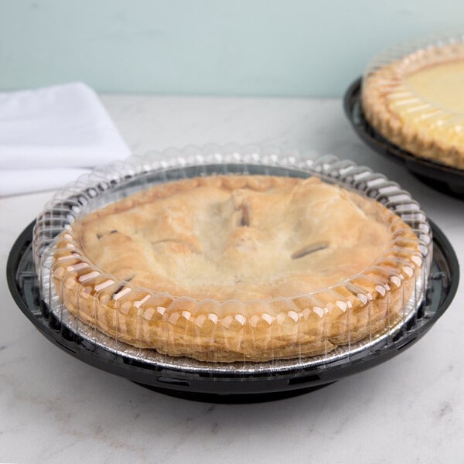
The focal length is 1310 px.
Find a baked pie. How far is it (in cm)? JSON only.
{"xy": [240, 267], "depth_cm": 82.1}
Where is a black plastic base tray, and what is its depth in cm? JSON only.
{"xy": [230, 380], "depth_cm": 73.4}
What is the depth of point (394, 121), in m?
1.012
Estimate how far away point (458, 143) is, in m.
0.969
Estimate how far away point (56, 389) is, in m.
0.811
